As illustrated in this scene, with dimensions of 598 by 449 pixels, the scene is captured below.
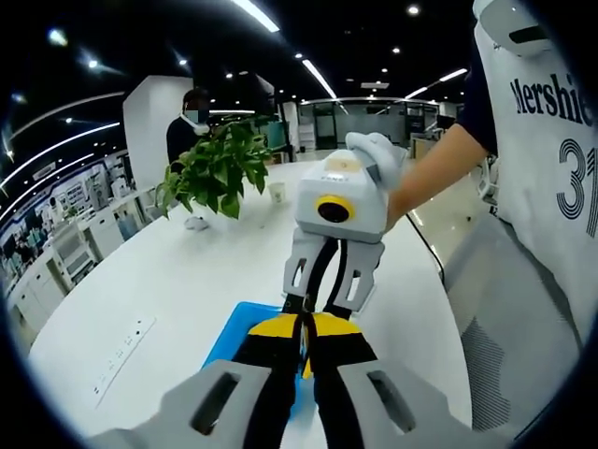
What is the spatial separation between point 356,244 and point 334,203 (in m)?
0.06

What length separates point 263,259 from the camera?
476 mm

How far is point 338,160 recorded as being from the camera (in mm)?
137

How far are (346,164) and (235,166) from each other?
0.46 m

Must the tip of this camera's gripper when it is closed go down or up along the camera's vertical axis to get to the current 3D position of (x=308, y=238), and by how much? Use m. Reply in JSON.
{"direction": "up", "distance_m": 0.047}

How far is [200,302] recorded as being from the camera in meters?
0.35

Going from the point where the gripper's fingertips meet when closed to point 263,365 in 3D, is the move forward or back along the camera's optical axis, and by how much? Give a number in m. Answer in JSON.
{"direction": "back", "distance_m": 0.058}

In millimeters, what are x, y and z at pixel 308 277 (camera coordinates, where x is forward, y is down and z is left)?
(165, 44, -6)

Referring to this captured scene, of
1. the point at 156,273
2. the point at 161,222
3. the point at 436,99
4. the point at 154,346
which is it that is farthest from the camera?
the point at 436,99

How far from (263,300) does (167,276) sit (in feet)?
1.00

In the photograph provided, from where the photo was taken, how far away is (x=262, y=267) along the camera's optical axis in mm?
451

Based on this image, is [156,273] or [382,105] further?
[382,105]

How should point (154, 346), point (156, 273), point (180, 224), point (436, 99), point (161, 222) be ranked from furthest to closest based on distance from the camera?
point (436, 99) > point (161, 222) > point (180, 224) > point (156, 273) > point (154, 346)

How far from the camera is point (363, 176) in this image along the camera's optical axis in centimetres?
12.3

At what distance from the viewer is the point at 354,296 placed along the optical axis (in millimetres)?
145

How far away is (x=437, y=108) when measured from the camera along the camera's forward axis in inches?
161.20

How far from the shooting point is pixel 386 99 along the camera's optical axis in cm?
461.7

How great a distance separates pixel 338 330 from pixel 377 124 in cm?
622.5

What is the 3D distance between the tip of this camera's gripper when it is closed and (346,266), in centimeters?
6.0

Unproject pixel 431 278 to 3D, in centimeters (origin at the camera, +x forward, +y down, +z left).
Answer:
(33.3, 10.9, -26.6)

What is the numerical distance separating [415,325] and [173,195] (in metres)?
0.65

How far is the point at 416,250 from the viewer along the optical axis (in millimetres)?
423

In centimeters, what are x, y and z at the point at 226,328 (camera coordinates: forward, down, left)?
(24.0, 14.8, 10.8)

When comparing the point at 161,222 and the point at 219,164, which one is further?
the point at 161,222

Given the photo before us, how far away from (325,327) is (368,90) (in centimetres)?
649.2

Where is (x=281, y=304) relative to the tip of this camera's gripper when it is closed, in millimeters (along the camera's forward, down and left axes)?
(228, 87, 41)
